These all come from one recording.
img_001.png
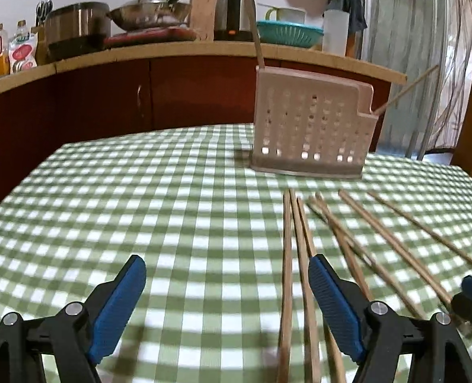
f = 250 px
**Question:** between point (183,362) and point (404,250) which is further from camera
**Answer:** point (404,250)

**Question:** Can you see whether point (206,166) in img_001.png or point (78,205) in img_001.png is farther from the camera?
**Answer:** point (206,166) in img_001.png

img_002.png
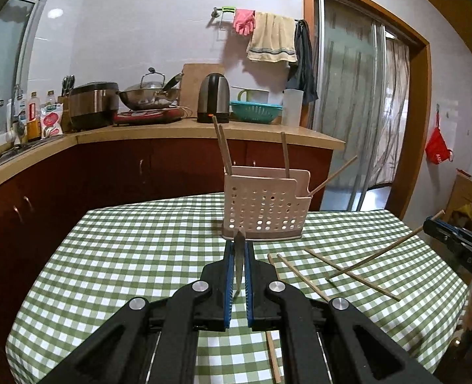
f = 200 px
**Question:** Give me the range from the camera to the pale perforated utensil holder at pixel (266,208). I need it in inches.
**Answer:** 15.7 inches

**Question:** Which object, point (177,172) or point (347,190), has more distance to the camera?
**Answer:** point (347,190)

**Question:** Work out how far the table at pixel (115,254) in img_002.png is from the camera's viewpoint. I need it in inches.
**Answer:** 13.3 inches

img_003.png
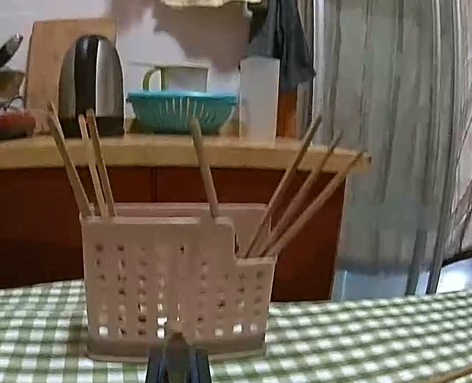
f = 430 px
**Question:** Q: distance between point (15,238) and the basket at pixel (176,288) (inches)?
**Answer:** 18.4 inches

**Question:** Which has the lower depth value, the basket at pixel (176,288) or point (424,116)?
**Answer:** the basket at pixel (176,288)

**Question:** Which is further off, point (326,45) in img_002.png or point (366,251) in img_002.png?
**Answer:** point (326,45) in img_002.png

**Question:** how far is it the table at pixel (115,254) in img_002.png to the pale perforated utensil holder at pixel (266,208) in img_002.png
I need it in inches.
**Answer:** 12.6 inches

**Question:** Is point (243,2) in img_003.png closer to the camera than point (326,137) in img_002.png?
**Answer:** no

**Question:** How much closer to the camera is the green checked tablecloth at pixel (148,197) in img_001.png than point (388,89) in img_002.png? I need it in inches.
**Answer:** 42.8 inches

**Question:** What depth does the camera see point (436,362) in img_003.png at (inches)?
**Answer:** 16.5 inches

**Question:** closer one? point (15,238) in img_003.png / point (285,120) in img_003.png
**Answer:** point (15,238) in img_003.png

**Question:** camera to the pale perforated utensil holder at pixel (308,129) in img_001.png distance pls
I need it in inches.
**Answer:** 12.5 inches

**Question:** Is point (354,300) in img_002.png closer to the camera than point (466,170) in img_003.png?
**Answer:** yes

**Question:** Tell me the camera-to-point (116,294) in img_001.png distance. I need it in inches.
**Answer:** 3.1 inches

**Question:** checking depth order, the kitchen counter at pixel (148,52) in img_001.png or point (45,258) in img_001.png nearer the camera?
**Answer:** point (45,258) in img_001.png

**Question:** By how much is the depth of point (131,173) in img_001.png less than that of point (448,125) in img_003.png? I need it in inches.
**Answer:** 52.7 inches

